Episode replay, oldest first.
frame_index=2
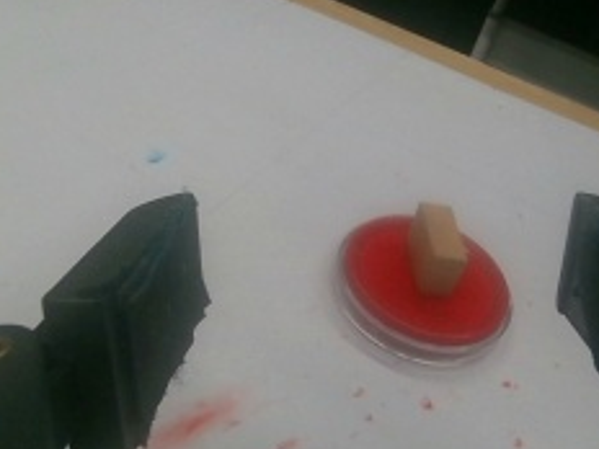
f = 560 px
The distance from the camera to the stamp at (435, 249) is 22.4 centimetres.
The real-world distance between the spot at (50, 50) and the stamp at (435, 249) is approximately 27.4 centimetres.
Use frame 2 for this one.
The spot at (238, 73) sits 38.2 centimetres from the camera.
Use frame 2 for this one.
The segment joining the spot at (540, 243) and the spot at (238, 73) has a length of 22.3 centimetres.
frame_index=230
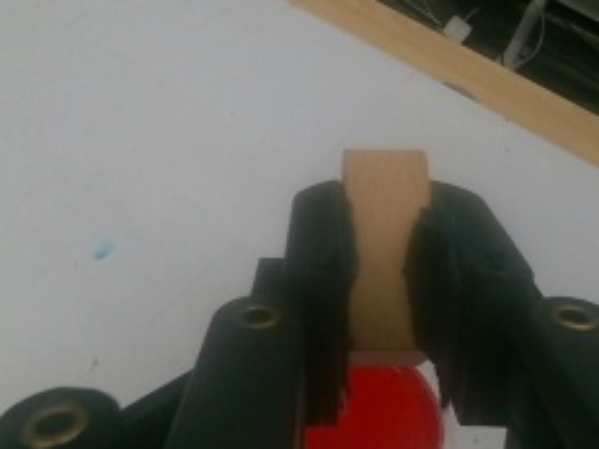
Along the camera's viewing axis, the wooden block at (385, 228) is 9.6 centimetres out.
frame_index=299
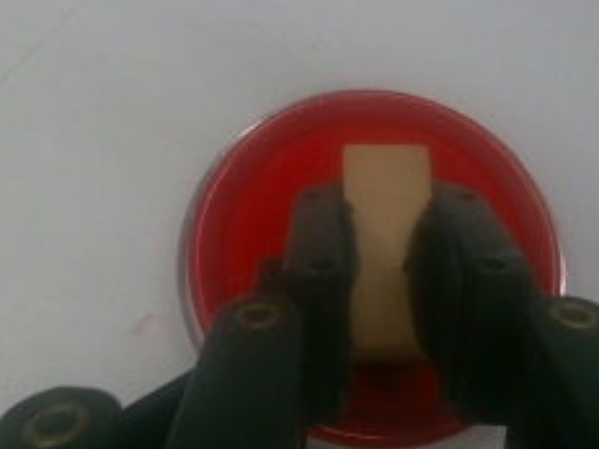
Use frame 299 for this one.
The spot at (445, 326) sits 7.9 centimetres from the camera.
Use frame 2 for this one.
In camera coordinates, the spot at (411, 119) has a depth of 38.2 centimetres.
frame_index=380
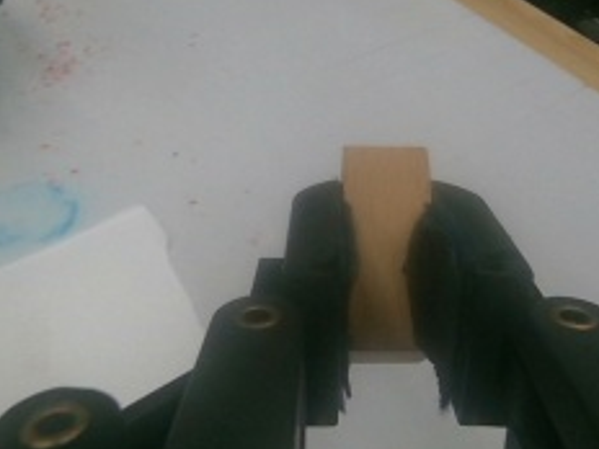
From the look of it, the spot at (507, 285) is 7.4 centimetres from the camera.
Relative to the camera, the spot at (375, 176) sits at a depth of 9.9 centimetres.
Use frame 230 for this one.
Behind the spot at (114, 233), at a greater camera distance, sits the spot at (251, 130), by 6.3 centimetres.
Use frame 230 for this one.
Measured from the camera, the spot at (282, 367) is 6.3 centimetres away.
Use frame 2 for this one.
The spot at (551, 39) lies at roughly 154.5 centimetres from the camera.
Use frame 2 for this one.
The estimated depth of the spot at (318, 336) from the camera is 22.9 centimetres.
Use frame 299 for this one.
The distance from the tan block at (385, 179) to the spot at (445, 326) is 2.8 centimetres.
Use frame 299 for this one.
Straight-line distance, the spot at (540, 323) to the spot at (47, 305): 10.2 centimetres.
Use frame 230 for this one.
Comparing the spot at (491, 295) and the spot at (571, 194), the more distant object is the spot at (571, 194).
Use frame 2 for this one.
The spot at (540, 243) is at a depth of 30.5 centimetres.
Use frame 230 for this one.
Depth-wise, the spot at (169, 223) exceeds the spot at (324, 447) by 7.9 centimetres.
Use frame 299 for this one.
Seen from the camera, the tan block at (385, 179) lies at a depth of 9.5 centimetres.
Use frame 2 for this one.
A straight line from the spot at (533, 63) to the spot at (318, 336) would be 162.7 centimetres long.
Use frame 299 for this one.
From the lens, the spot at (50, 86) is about 14.5 centimetres away.
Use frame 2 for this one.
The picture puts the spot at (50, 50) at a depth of 35.6 centimetres.
